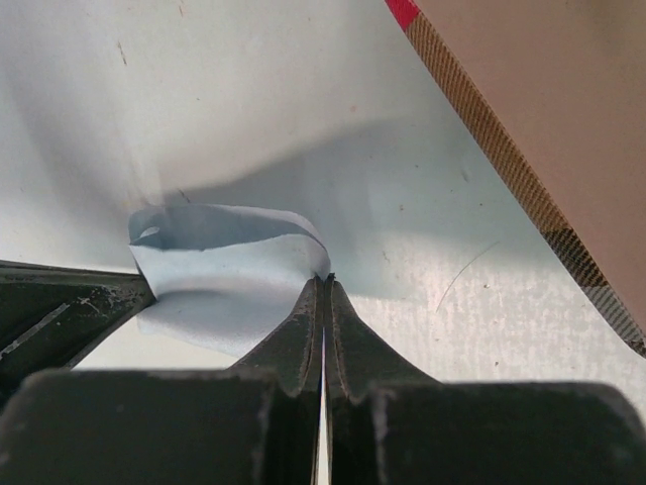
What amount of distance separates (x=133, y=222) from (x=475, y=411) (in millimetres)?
217

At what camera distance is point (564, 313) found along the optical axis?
151 mm

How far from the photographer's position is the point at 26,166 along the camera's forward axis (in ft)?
0.846

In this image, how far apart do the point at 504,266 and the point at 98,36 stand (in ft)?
0.669

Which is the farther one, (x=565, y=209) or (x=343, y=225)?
(x=343, y=225)

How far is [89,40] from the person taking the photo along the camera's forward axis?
0.671ft

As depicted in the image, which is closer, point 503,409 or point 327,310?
point 503,409

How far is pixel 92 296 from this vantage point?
199 mm

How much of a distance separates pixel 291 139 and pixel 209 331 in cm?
9.0

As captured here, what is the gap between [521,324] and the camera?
15.9 centimetres

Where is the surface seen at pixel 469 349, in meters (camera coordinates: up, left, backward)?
(-0.042, -0.058, -0.172)

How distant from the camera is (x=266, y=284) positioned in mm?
170

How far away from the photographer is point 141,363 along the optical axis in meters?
0.273

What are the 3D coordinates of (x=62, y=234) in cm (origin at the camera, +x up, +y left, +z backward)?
(0.5, 15.8, -26.4)

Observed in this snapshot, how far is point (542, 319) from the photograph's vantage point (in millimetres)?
155

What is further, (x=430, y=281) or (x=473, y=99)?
(x=430, y=281)

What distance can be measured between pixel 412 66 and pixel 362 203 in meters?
0.053
